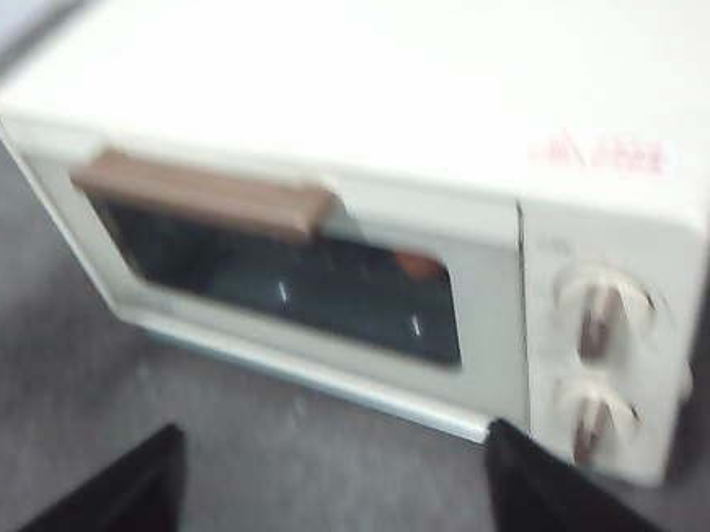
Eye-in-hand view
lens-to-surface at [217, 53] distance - 15 in
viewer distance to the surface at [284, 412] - 18 in
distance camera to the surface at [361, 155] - 12 in
